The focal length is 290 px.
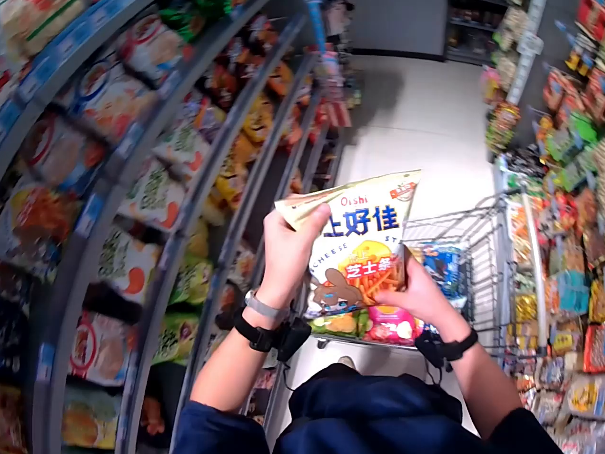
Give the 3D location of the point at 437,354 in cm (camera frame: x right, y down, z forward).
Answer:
(21.8, 20.9, 41.1)

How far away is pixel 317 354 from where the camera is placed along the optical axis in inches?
57.21

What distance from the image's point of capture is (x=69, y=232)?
457 millimetres

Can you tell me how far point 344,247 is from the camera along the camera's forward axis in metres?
0.360

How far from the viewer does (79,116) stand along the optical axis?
0.443 metres

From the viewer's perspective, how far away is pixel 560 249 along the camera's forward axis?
855mm

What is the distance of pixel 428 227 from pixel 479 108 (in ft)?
4.237

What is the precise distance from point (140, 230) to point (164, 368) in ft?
1.432

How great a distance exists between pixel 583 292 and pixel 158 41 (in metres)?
1.590

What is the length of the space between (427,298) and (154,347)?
622 mm

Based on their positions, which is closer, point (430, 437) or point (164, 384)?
point (430, 437)

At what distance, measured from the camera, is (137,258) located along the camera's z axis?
58.5cm

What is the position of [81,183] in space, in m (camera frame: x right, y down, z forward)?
(-0.469, -0.093, 0.484)

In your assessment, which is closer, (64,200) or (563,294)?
(64,200)

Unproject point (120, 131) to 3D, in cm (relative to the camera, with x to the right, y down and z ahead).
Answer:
(-36.6, -19.0, 48.0)

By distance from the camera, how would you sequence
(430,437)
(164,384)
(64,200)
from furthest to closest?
(164,384), (64,200), (430,437)

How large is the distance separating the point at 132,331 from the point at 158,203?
305 mm

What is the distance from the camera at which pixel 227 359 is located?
14.69 inches

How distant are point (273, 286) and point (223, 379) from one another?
0.162m

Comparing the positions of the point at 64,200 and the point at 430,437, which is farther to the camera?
the point at 64,200

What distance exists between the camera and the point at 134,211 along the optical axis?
1.934ft

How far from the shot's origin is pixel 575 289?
2.450 feet

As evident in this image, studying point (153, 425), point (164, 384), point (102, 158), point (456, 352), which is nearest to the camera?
point (456, 352)
